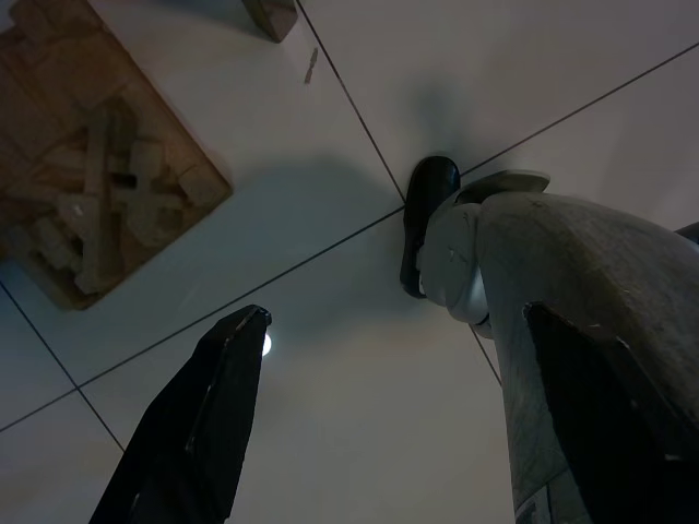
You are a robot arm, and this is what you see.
point (x=535, y=323) or point (x=369, y=95) in front: point (x=535, y=323)
point (x=89, y=81) depth (from camera) (millimeters): 568
point (x=397, y=210) camera range (millimeters): 625
point (x=102, y=20) range from camera (millimeters): 564
depth to point (x=34, y=110) (millimeters): 574
point (x=309, y=152) observed depth (millimeters): 603
